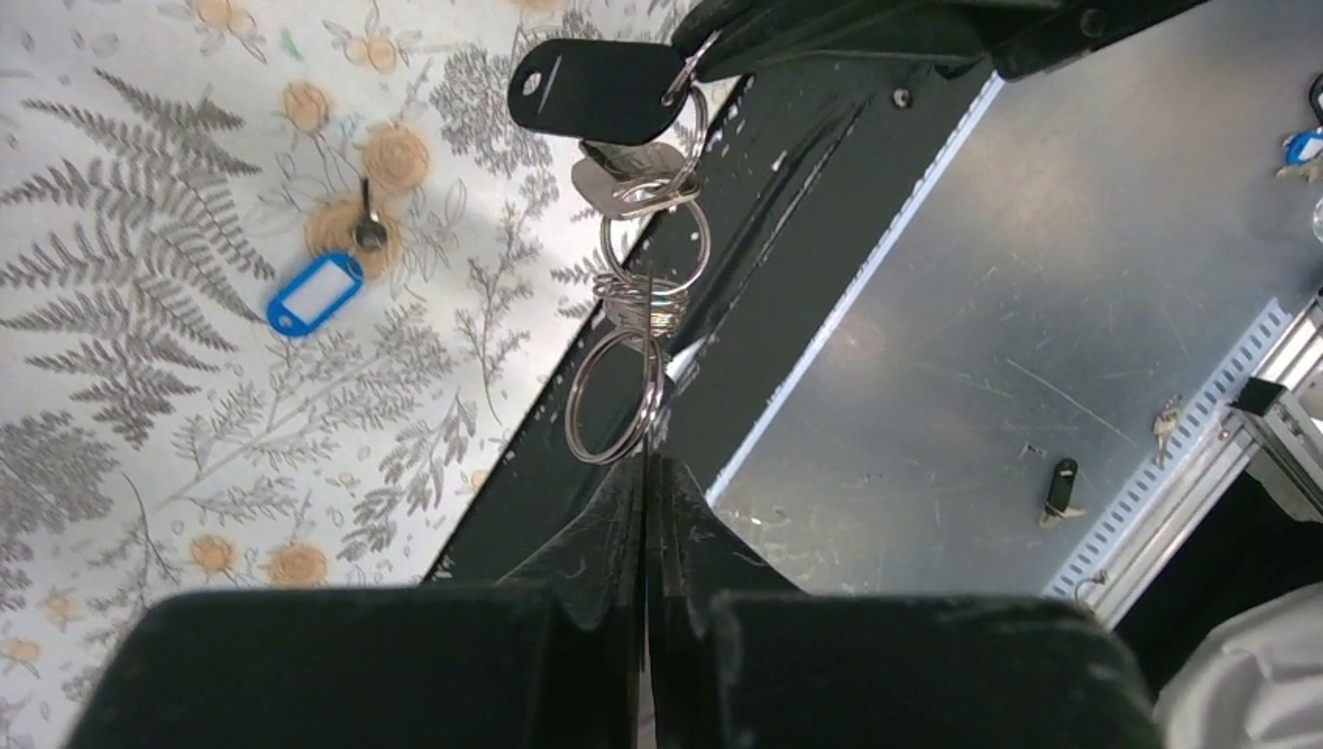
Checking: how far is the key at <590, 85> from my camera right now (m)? About 0.140 m
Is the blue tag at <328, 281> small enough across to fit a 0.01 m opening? Nope
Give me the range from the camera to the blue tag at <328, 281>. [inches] About 11.8 in
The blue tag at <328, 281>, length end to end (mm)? About 49 mm
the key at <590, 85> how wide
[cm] About 2.0 cm
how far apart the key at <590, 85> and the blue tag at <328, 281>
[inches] About 8.3 in
